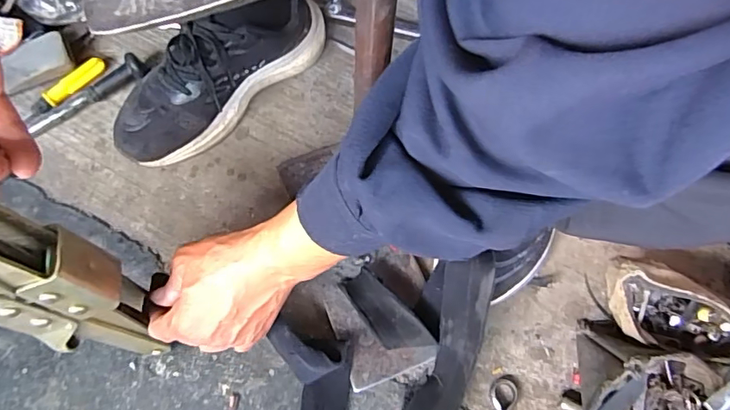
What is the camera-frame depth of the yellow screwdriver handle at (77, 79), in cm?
57.2
